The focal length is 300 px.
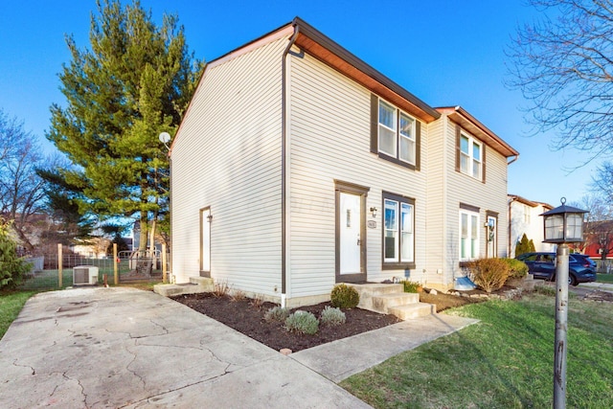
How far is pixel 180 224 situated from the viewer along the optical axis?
11852 millimetres

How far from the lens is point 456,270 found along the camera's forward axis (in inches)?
386

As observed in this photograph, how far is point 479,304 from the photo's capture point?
7438mm

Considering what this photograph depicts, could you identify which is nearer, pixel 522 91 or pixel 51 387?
pixel 51 387

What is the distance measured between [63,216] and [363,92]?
20196 mm

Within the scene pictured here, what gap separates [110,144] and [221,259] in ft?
35.6

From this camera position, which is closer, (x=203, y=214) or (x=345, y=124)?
(x=345, y=124)

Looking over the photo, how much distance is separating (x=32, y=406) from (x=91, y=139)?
1576 centimetres

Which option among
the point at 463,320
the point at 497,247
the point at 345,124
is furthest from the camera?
the point at 497,247

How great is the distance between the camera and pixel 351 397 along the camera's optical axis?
2775 millimetres

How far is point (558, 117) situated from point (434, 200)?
4.25 meters

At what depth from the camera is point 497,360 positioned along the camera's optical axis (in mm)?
3781

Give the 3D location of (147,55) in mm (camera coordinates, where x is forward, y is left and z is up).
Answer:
(15898, 8335, 7810)

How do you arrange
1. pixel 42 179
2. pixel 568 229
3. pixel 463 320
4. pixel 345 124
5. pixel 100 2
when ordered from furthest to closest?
pixel 42 179 > pixel 100 2 > pixel 345 124 > pixel 463 320 > pixel 568 229

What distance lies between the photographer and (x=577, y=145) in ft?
19.0

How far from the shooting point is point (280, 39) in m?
6.45

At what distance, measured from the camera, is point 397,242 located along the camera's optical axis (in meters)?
8.63

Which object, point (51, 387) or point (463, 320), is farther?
point (463, 320)

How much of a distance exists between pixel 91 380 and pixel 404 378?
10.6 ft

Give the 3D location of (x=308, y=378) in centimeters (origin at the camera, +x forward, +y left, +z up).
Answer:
(315, -2, -181)

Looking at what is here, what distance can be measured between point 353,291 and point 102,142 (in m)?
15.7

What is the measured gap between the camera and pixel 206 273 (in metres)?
9.54

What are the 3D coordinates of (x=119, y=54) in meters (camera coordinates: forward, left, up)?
(15.51, 9.55, 7.67)
